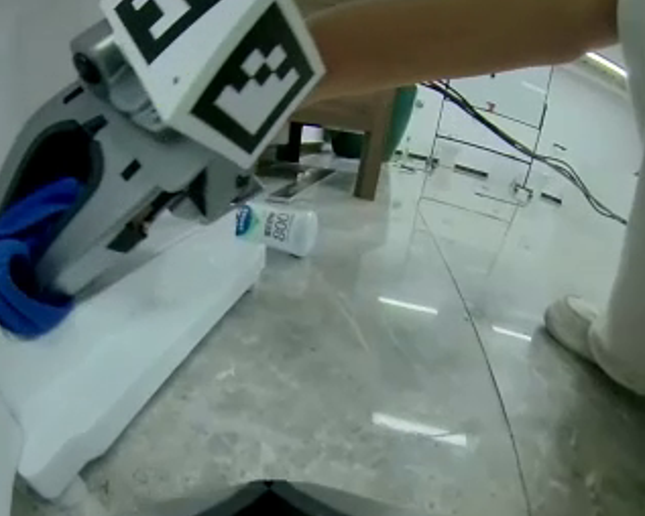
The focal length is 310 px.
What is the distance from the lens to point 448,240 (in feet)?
2.23

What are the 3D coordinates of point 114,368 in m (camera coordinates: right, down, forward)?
(-0.115, 0.058, 0.138)

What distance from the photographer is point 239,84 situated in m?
0.11

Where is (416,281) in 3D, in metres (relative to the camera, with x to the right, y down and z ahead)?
(0.133, 0.030, 0.444)

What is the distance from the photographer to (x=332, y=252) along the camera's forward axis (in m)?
0.49

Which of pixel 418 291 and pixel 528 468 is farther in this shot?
pixel 418 291

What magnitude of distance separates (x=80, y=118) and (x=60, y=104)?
0.02 metres

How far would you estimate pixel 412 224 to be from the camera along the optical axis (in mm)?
750

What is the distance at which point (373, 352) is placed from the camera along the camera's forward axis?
275 millimetres

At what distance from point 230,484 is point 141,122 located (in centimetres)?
18.9

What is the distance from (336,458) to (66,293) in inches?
7.38

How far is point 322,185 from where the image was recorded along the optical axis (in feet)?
3.33

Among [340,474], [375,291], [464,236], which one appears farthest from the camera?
[464,236]

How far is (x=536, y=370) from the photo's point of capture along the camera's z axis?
297 mm

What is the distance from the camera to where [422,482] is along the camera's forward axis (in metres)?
0.16

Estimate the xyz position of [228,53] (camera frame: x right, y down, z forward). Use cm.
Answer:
(-2.8, -7.0, 9.5)

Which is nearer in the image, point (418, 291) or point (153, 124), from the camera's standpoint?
point (153, 124)

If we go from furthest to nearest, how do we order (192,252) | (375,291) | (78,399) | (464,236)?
(464,236)
(375,291)
(192,252)
(78,399)

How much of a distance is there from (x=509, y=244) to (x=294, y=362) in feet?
2.53

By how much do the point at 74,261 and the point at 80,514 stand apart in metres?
0.14

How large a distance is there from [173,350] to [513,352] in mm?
348

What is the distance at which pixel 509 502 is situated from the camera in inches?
5.92

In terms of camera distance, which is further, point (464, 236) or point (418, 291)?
point (464, 236)
